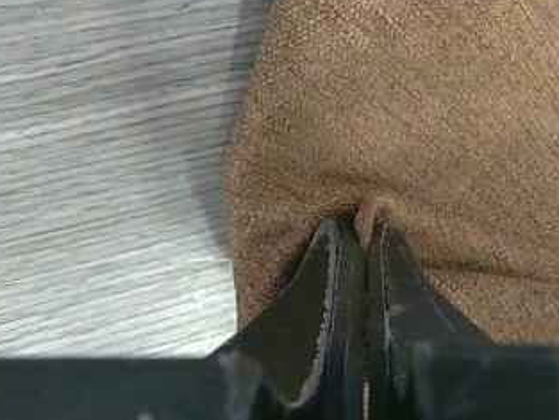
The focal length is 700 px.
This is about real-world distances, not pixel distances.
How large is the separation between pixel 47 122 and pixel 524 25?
97 millimetres

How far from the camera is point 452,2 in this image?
136mm

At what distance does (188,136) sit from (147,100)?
0.036 ft

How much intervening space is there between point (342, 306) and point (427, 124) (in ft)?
0.225

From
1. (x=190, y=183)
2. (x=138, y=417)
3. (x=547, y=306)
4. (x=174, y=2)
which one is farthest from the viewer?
(x=547, y=306)

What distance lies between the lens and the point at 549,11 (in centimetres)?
14.3

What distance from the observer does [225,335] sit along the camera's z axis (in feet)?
0.567

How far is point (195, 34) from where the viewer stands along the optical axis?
12.7cm

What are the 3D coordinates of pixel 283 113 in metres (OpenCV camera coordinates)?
(0.001, -0.019, 0.139)

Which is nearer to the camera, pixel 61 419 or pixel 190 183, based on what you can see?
pixel 61 419

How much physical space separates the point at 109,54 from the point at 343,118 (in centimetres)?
4.7

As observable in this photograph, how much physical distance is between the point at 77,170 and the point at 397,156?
0.217ft

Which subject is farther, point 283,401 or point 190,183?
point 190,183

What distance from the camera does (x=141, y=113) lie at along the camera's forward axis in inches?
5.26

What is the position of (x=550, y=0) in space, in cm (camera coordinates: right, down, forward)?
(5.8, -4.5, 14.1)

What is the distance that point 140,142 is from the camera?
0.137 metres

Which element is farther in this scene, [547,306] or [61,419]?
[547,306]

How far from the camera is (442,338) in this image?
0.084 meters

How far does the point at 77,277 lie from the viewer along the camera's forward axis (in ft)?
0.496

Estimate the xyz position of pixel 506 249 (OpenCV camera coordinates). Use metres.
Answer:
(0.057, 0.010, 0.172)

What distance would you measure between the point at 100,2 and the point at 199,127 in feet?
0.099

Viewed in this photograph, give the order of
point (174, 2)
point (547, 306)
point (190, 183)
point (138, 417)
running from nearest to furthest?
1. point (138, 417)
2. point (174, 2)
3. point (190, 183)
4. point (547, 306)

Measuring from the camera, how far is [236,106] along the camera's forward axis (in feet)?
0.453
